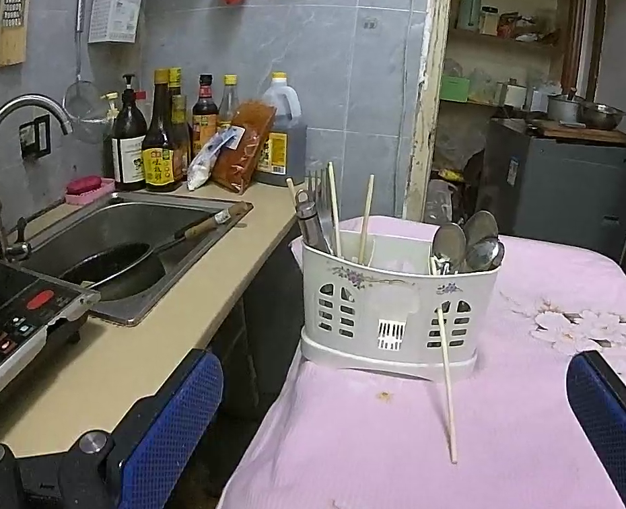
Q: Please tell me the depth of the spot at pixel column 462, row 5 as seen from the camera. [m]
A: 1.780 m
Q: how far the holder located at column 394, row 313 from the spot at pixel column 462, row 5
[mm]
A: 2071 mm
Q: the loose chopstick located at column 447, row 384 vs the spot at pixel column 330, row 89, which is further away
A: the spot at pixel column 330, row 89
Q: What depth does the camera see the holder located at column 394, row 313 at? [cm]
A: 36.8 cm
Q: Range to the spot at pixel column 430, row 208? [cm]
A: 182.5 cm
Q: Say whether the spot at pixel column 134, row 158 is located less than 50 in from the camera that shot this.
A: yep
